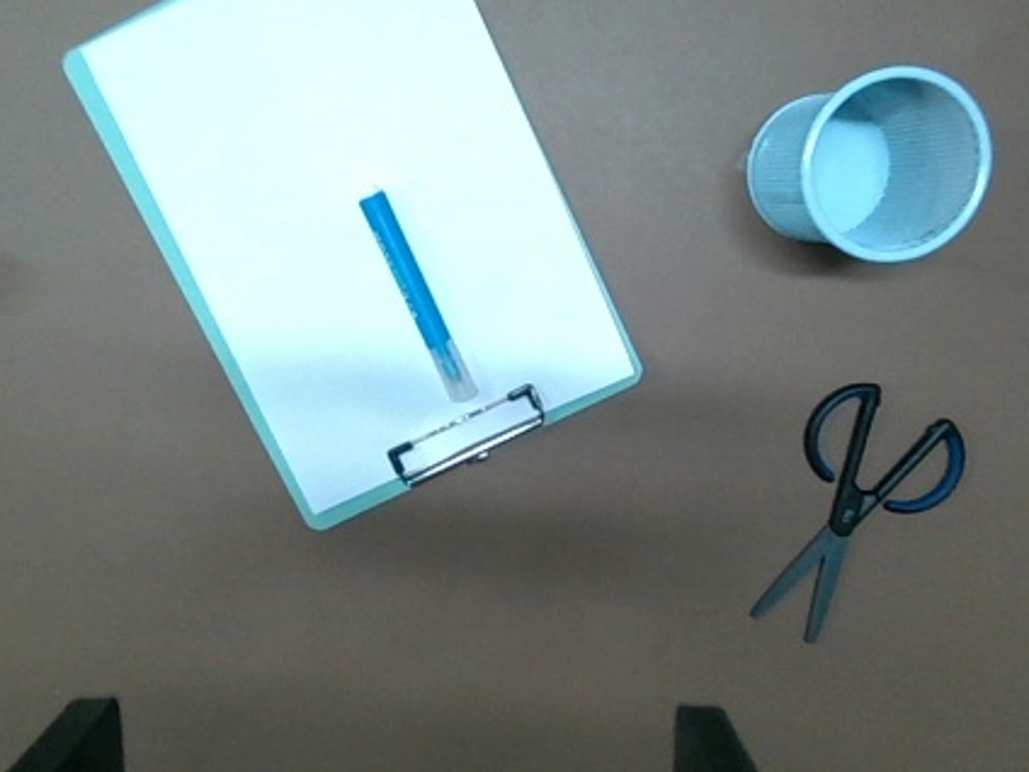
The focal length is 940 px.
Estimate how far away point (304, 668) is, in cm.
58.9
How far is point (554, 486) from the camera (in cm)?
56.7
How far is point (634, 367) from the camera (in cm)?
55.2
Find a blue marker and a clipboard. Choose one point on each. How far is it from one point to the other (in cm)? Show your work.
Blue marker: at (379, 214), depth ~ 52.6 cm
Clipboard: at (326, 74), depth ~ 52.4 cm
Difference across the image ~ 8.4 cm
Depth difference = 52.6 - 52.4 = 0.2 cm
Total distance = sqrt(difference across the image**2 + depth difference**2) = sqrt(8.4**2 + 0.2**2) = 8.4 cm
